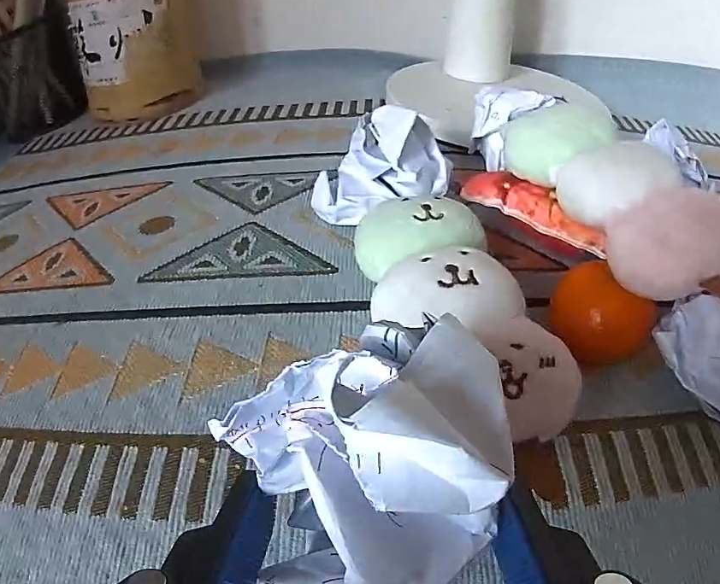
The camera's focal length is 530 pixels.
> Point to a plush dumpling skewer, then give the depth in centimetres.
[449, 283], 15.7 centimeters
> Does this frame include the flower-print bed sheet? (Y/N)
N.
